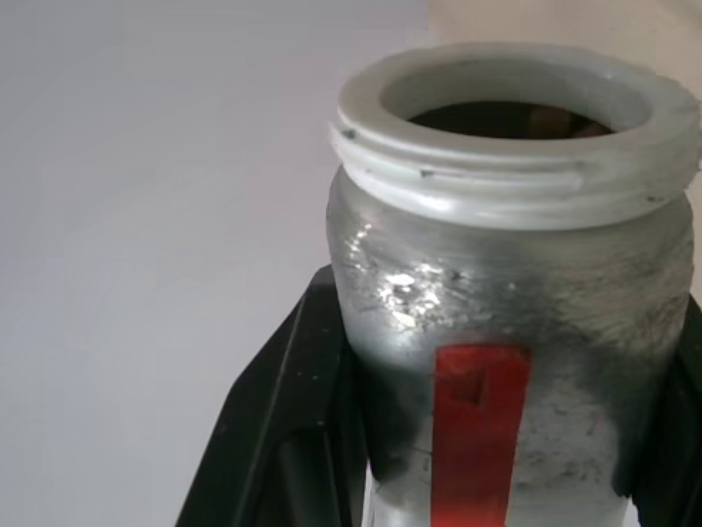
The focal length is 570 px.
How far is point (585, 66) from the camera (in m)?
0.07
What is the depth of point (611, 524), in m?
0.08
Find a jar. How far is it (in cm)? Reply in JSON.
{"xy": [511, 267], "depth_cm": 5.5}
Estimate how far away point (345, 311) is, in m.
0.07
